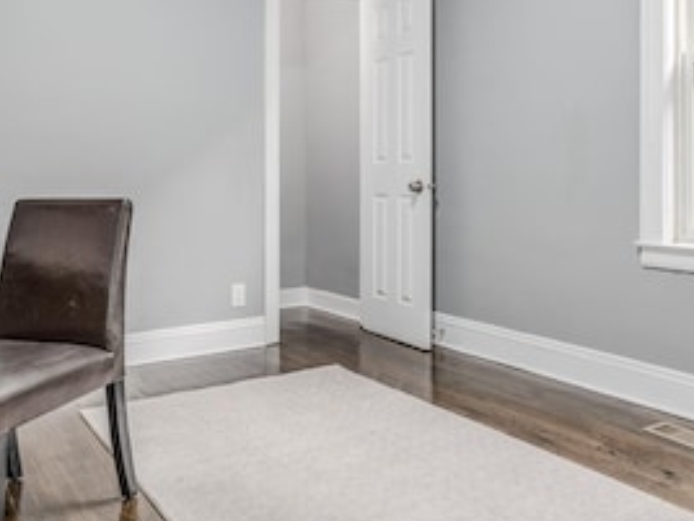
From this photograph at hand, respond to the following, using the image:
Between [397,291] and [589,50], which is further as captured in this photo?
[397,291]

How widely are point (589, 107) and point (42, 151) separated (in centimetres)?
251

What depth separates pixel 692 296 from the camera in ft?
9.68

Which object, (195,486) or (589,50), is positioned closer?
(195,486)

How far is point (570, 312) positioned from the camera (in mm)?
3460

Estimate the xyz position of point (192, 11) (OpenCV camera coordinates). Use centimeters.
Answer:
(-81, -131, 379)

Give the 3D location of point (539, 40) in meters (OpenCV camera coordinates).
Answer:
(0.91, -1.05, 3.48)

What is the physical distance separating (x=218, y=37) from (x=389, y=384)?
6.53 ft

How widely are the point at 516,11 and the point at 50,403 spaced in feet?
9.13

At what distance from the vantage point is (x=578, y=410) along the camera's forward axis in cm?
311

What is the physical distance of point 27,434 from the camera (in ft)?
9.26

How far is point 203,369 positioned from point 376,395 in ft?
3.04

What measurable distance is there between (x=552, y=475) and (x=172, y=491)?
118 centimetres

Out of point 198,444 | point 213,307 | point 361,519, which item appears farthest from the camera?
point 213,307

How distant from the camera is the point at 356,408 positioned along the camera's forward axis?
3128mm

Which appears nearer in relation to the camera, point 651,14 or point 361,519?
point 361,519

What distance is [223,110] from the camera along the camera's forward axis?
3.94 meters

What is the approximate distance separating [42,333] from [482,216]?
7.71ft

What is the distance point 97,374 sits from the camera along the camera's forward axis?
210cm

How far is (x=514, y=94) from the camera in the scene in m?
3.65

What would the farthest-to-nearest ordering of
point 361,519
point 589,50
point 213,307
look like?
point 213,307 → point 589,50 → point 361,519

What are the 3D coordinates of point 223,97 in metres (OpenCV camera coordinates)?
(-0.66, -0.88, 3.93)

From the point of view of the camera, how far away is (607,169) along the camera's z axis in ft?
10.6
